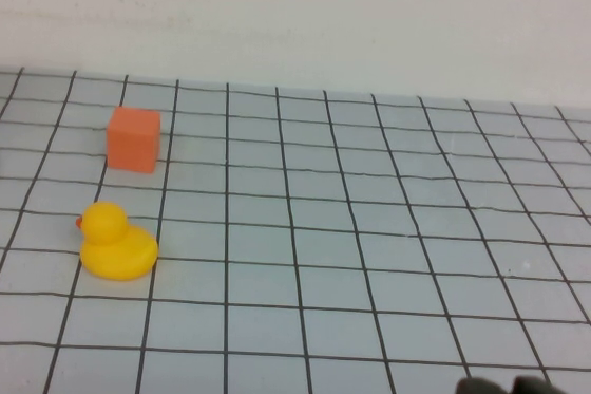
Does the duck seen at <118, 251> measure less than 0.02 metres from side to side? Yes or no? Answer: no
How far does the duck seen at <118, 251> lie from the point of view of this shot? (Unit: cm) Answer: 38.5 centimetres
